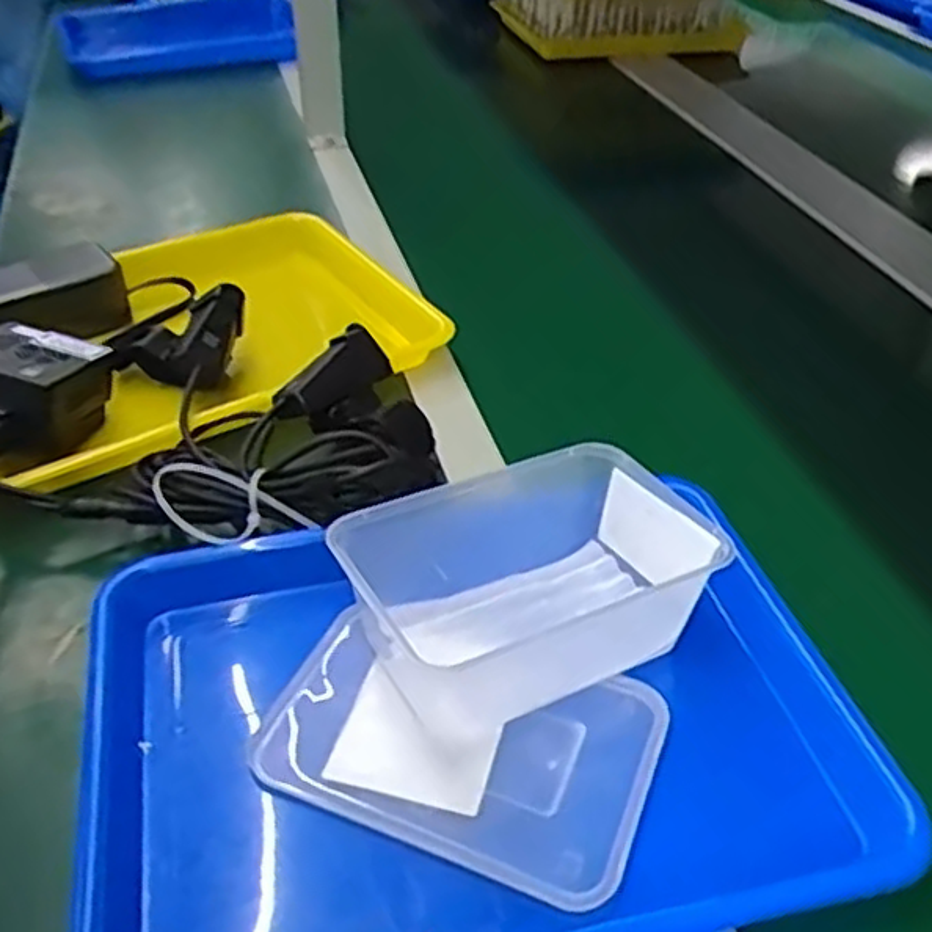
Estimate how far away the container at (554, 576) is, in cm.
46.9
